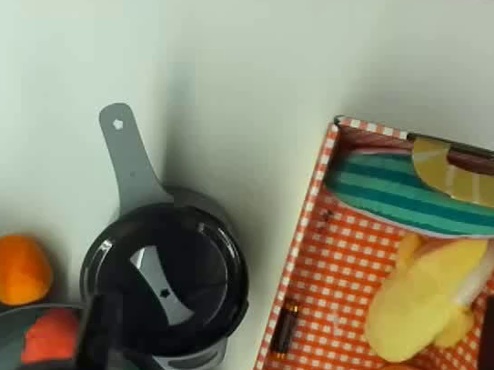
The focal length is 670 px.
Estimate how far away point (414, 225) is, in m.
0.435
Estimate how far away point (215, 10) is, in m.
0.490
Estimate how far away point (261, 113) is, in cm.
50.9
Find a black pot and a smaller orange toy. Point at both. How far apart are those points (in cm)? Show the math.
Black pot: pixel (164, 257), depth: about 45.0 cm
Smaller orange toy: pixel (15, 264), depth: about 50.9 cm
Difference in the image plane: about 11.4 cm
Depth difference = 50.9 - 45.0 = 5.9 cm
Distance = sqrt(difference in the image plane^2 + depth difference^2) = sqrt(11.4^2 + 5.9^2) = 12.8 cm
